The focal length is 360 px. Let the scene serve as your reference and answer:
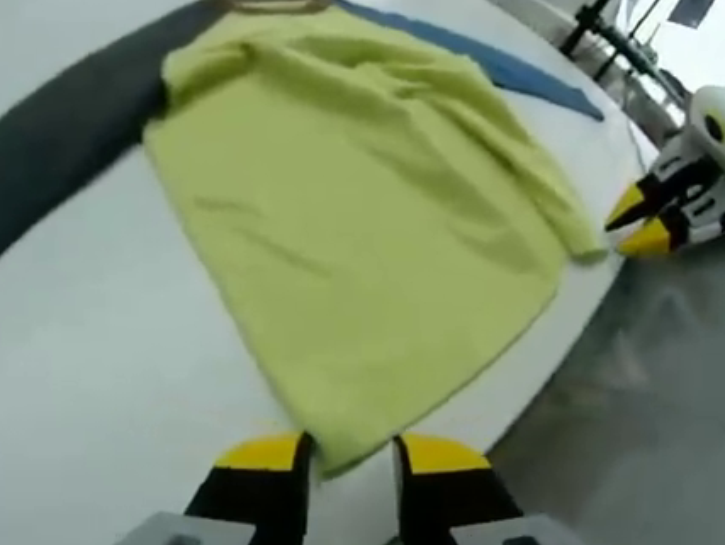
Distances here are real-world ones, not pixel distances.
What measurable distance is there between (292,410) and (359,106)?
0.173 m

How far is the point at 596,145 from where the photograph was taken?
1.197 ft

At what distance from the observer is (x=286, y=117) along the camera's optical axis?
0.645 feet

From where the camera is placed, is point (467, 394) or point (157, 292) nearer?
point (157, 292)

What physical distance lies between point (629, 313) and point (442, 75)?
10.11 inches

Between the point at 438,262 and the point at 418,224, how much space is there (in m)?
0.023

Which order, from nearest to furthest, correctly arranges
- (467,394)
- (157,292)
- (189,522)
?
(189,522)
(157,292)
(467,394)

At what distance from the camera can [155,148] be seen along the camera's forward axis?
158 mm

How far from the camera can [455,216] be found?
19.8 centimetres

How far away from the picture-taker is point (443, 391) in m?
0.144

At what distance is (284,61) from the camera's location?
0.658ft

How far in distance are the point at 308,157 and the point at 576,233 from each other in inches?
7.46

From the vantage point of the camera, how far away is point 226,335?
128mm

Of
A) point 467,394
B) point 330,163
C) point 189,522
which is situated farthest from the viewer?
point 330,163

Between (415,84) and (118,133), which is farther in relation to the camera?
(415,84)

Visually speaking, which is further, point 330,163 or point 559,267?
point 559,267

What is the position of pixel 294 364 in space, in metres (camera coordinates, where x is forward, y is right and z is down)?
(0.130, -0.025, 0.034)

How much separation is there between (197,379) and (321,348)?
0.049m

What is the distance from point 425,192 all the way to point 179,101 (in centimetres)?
15.6

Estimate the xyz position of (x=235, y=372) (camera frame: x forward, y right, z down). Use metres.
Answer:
(0.123, -0.046, 0.037)

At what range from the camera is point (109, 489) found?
3.33 inches

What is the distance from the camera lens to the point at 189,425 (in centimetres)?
10.7

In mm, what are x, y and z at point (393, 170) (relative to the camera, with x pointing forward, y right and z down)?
(200, 18, -58)
